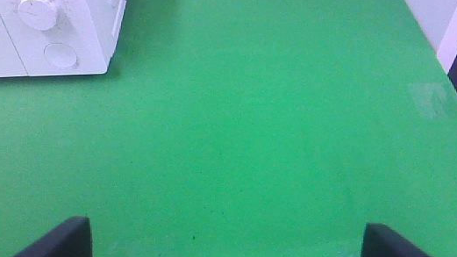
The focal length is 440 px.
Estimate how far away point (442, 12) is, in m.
0.561
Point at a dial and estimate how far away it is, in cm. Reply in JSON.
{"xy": [40, 9], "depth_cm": 43.3}
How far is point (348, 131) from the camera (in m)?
0.485
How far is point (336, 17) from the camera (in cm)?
62.4
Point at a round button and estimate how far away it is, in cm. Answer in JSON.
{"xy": [60, 54], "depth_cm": 49.4}
